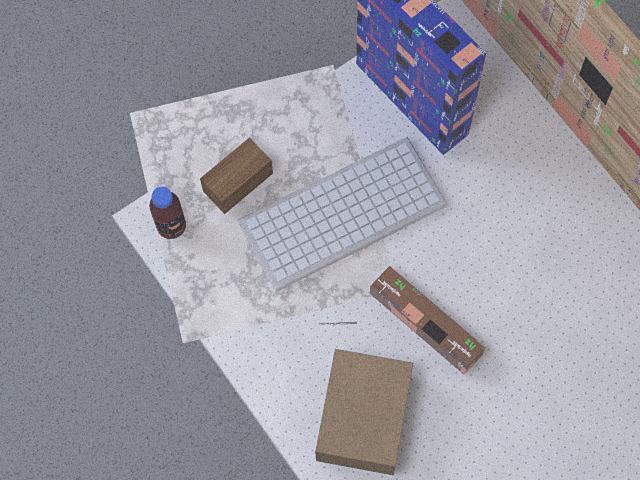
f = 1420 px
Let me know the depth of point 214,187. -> 218 cm.
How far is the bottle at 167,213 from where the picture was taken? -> 213 cm.
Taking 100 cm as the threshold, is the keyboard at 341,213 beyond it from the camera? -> Yes.
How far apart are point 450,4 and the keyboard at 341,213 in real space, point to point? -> 42 cm.
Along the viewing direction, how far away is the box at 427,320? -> 213 cm.
